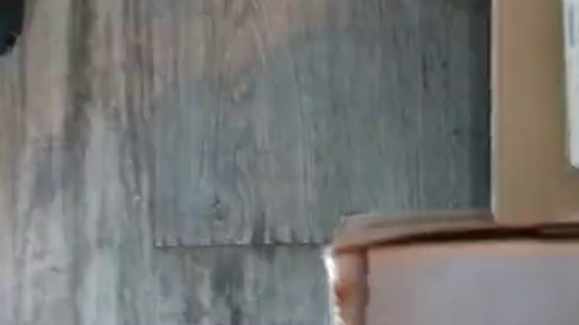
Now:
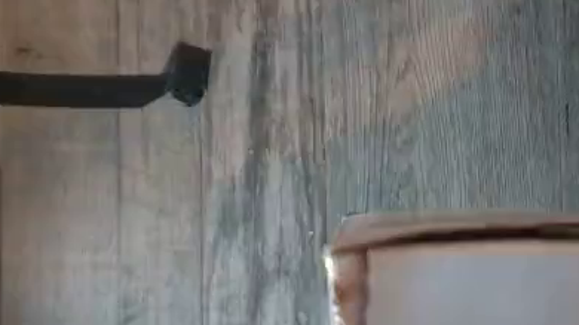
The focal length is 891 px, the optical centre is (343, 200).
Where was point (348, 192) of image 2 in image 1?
[179, 152]
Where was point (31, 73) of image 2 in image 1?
out of view
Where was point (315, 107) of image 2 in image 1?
[143, 57]
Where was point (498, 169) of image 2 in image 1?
[347, 127]
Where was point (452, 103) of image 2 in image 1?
[296, 52]
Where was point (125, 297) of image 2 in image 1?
out of view
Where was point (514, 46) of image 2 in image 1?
out of view
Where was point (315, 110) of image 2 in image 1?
[143, 60]
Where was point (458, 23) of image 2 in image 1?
out of view
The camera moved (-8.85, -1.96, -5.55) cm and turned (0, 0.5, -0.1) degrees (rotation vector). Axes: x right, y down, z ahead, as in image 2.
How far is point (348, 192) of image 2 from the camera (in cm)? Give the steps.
In image 1: (179, 152)
Lens distortion: small
Corrected for the turn = (179, 152) rotated by (0, -0.5, 0.1) degrees = (171, 152)
Disparity in x = 171 - 348 = -177 px
Pixels from centre = 171 - 343 = -172 px
Depth = (focal length * move right - pixels from centre * move ahead) / disparity = (891 * (-8.85) - (-172) * (-5.55)) / (-177) = (-7885.35 - 954.6) / (-177) = -8839.95 / (-177) = 49.9 cm
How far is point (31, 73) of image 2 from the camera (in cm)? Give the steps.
In image 1: out of view, so can't triangulate
Estimated depth: about 51.0 cm
